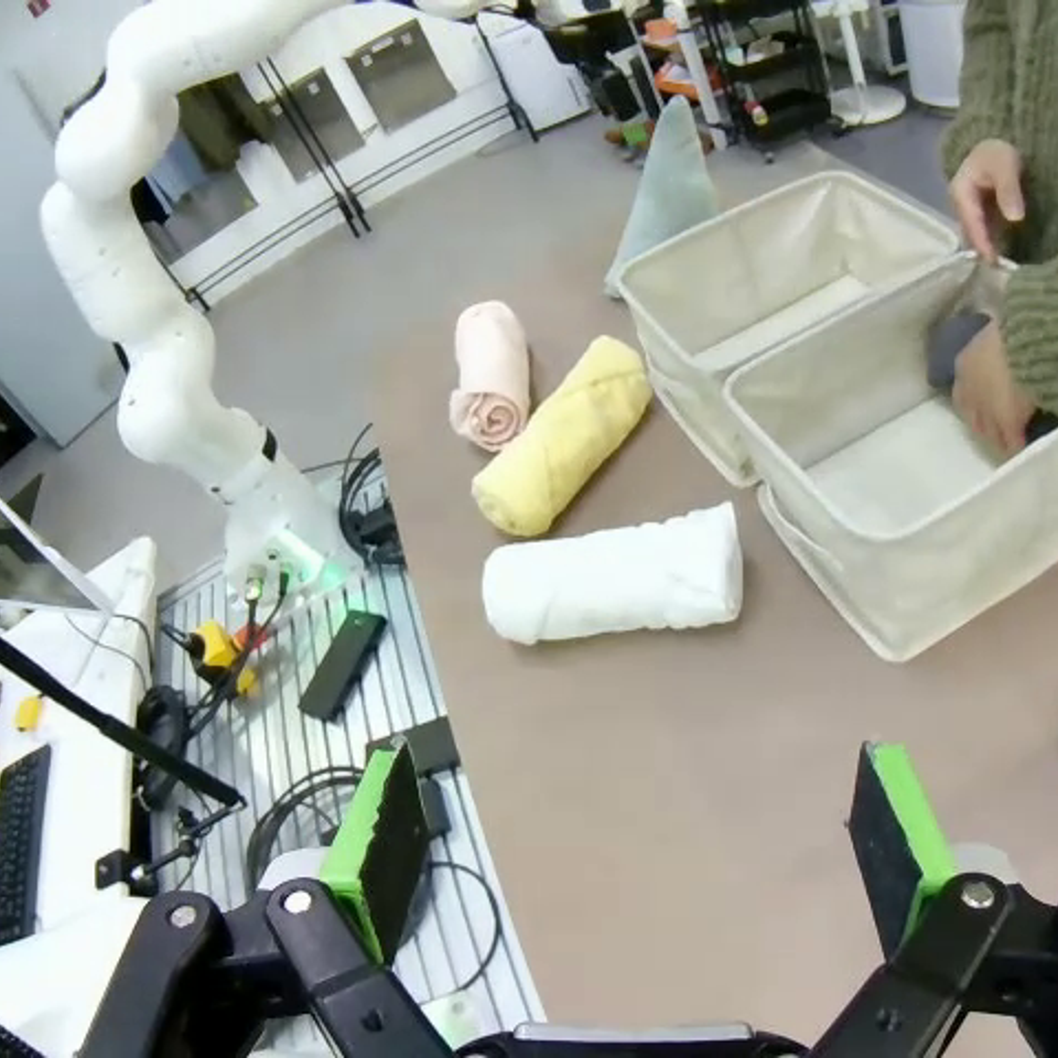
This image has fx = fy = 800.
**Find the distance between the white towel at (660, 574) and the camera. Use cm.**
60.8 centimetres

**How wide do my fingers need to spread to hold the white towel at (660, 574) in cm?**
7.9 centimetres

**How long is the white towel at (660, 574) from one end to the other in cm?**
21.2 centimetres

